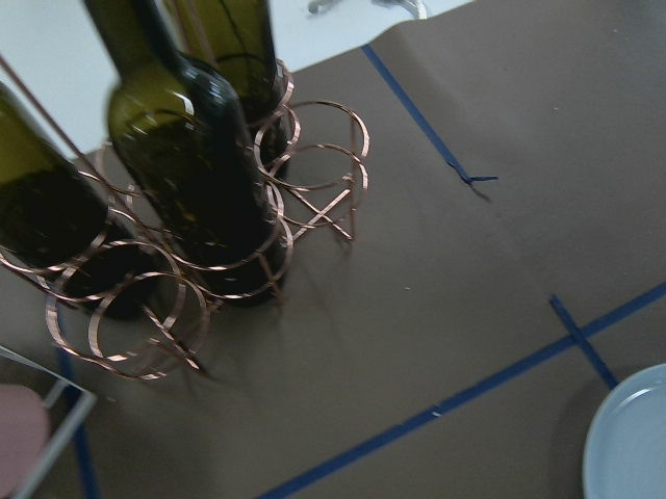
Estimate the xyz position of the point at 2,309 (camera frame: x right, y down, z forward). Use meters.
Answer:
(-0.302, 0.052, 0.440)

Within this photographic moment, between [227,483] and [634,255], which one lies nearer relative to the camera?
[227,483]

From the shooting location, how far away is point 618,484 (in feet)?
1.172

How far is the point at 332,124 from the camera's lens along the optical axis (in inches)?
20.38

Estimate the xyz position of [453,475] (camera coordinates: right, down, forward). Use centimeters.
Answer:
(9.0, 16.9, 36.6)

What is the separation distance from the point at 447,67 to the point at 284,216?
260mm

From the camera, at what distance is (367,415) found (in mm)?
388

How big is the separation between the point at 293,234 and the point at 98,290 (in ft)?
0.574

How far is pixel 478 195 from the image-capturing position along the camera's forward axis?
47.1 cm

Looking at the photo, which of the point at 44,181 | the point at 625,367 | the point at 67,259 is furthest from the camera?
the point at 625,367

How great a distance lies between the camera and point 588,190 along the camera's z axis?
0.467 m

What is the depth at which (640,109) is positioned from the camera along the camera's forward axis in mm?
506

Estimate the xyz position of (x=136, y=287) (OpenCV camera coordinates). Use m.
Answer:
(-0.172, 0.031, 0.424)

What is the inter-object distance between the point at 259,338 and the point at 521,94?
37.8 centimetres

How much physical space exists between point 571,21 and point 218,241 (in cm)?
50.6

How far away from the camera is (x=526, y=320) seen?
415mm

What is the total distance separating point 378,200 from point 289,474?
256 millimetres

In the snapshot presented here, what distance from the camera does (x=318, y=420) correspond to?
38.8cm

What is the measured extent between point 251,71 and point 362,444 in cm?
30.6

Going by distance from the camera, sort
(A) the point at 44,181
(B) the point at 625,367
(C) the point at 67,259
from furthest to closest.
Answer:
1. (B) the point at 625,367
2. (C) the point at 67,259
3. (A) the point at 44,181

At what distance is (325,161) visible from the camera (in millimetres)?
497

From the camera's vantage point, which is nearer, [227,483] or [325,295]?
[227,483]
